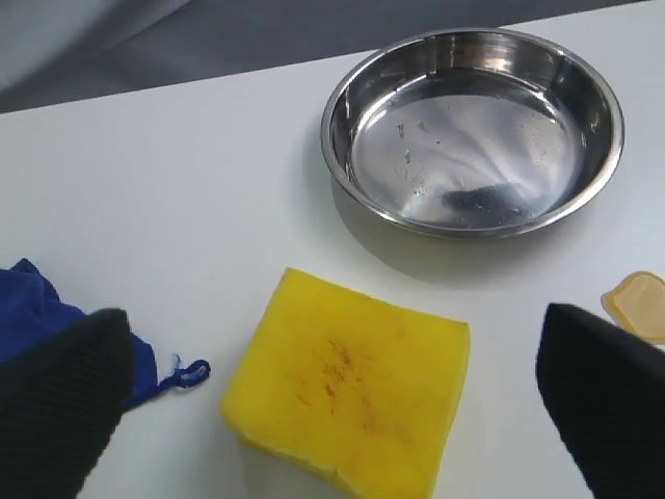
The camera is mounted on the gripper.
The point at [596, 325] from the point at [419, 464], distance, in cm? Roughly 18.2 centimetres
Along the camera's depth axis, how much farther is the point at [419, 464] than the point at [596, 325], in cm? Roughly 15.3 centimetres
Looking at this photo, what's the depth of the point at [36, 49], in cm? Roughly 100.6 centimetres
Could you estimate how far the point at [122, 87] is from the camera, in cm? Roughly 108.1 centimetres
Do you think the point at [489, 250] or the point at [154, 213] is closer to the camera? The point at [489, 250]
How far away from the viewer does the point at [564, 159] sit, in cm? Roughly 43.3 centimetres
